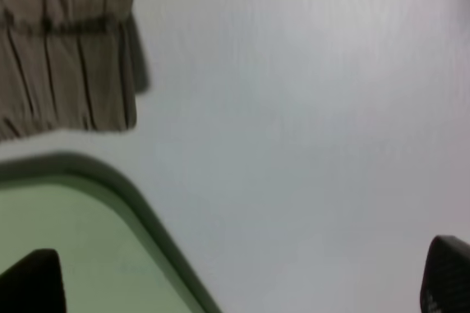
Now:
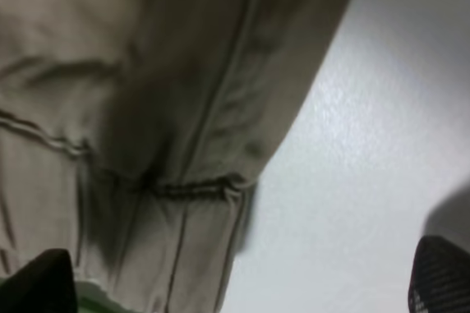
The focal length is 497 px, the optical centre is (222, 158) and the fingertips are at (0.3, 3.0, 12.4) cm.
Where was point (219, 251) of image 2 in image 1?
[114, 72]
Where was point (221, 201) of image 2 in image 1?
[103, 34]
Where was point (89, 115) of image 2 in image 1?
out of view
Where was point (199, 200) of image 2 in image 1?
[86, 33]
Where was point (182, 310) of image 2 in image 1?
[104, 122]
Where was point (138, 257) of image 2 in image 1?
[61, 86]
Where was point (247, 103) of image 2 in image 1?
out of view
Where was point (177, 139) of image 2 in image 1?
out of view
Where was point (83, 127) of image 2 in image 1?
out of view
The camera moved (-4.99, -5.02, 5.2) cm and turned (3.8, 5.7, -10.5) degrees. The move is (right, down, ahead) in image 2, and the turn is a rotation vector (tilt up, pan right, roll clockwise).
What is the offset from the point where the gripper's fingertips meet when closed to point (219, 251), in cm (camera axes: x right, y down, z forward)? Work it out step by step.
Match in image 1: (114, 72)
Lens distortion: small
Corrected for the turn = (114, 72) rotated by (-3.8, -5.7, 10.5) degrees = (78, 81)
Shift in y = 81 - 251 = -170 px
Pixels from centre = 81 - 158 = -77 px
Depth = (focal length × move down - pixels from centre × move ahead) / shift = (497 × (-5.02) - (-77) × 5.2) / (-170) = (-2494.94 - (-400.4)) / (-170) = -2094.54 / (-170) = 12.3 cm
Right of the camera = (x - centre x) × depth / focal length = (219 - 222) × 12.3 / 497 = -0.1 cm
Down from the camera = (y - centre y) × depth / focal length = (251 - 158) × 12.3 / 497 = 2.3 cm
From the fingertips = (right, down, depth) - fingertips = (-0.1, 2.3, 12.3) - (0.3, 3.0, 12.4) = (-0.4, -0.7, -0.1) cm
Between the fingers? yes
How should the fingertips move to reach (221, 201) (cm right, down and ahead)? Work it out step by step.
Match in image 1: (103, 34)
Lens distortion: small
Corrected for the turn = (103, 34) rotated by (-3.8, -5.7, 10.5) degrees = (74, 41)
Shift in y = 41 - 201 = -160 px
Pixels from centre = 41 - 158 = -117 px
Depth = (focal length × move down - pixels from centre × move ahead) / shift = (497 × (-5.02) - (-117) × 5.2) / (-160) = (-2494.94 - (-608.4)) / (-160) = -1886.54 / (-160) = 11.8 cm
Right of the camera = (x - centre x) × depth / focal length = (221 - 222) × 11.8 / 497 = 0.0 cm
Down from the camera = (y - centre y) × depth / focal length = (201 - 158) × 11.8 / 497 = 1.0 cm
From the fingertips = (right, down, depth) - fingertips = (0.0, 1.0, 11.8) - (0.3, 3.0, 12.4) = (-0.3, -2.0, -0.6) cm
Between the fingers? no
